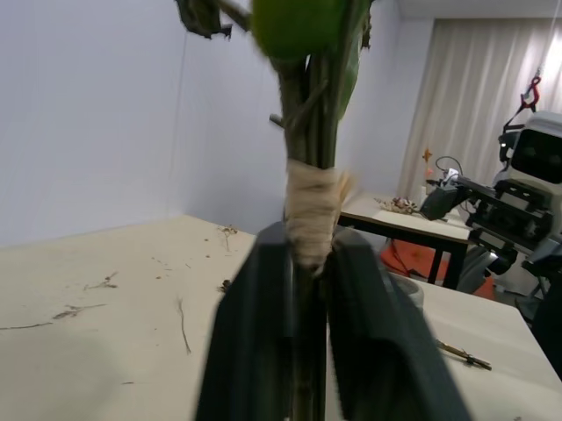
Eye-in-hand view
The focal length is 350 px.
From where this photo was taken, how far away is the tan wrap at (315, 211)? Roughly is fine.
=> That's 8 centimetres.
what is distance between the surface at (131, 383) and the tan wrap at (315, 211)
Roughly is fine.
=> I'd say 31 centimetres.
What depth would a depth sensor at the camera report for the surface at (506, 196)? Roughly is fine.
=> 23 centimetres from the camera.
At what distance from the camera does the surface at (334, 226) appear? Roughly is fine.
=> 8 centimetres, roughly.
